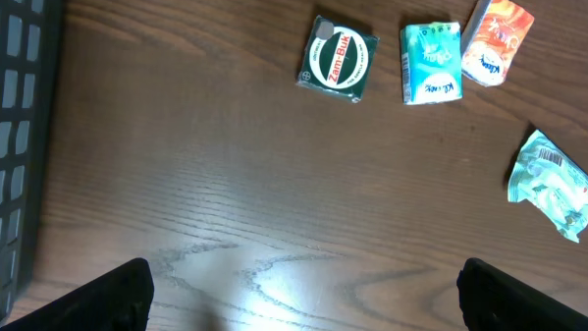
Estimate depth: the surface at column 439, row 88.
11.8 in.

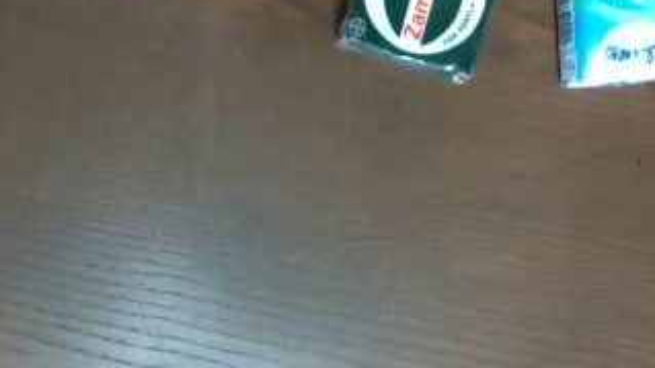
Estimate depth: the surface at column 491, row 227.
13.2 in.

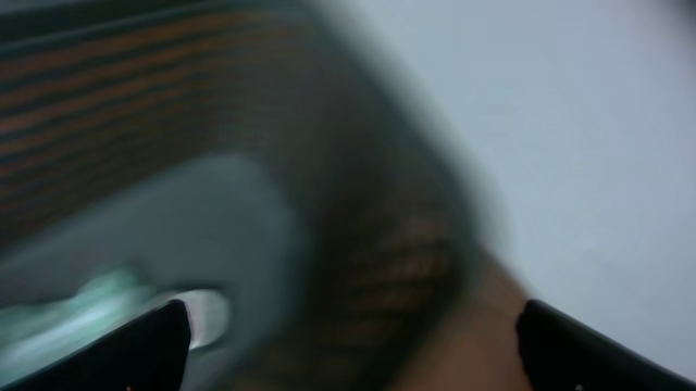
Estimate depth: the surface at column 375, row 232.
14.4 in.

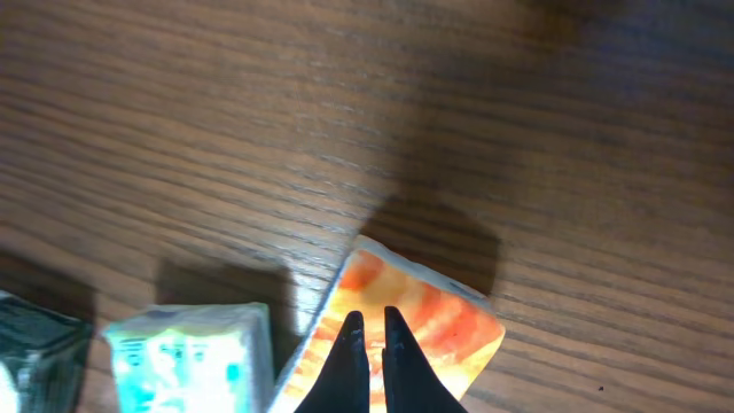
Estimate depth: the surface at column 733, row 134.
4.7 in.

